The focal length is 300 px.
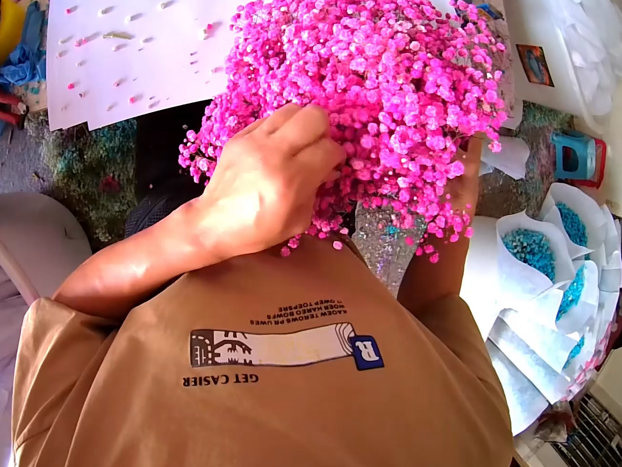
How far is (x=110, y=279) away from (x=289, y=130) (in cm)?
20.9

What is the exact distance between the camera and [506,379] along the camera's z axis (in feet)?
3.130

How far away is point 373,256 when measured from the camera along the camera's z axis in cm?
129.3

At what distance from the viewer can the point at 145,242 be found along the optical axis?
225 mm

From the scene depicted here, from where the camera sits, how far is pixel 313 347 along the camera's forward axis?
7.82 inches

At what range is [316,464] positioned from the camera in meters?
0.128

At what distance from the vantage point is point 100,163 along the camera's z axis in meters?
0.770

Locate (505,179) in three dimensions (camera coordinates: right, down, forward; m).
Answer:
(1.205, -0.310, 1.493)

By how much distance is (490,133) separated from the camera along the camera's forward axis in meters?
0.216

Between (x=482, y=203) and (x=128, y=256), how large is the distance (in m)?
1.645

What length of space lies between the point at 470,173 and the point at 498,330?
3.569 feet

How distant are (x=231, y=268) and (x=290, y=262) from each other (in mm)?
56

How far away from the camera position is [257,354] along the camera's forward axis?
186 mm

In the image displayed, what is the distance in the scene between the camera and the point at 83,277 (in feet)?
0.738

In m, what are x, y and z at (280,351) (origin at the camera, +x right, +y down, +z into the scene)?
(-0.020, 0.082, 0.192)

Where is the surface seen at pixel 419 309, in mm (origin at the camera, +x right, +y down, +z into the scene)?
(159, 109, 398)

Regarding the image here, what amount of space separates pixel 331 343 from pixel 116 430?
160 mm

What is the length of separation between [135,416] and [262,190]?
170 mm
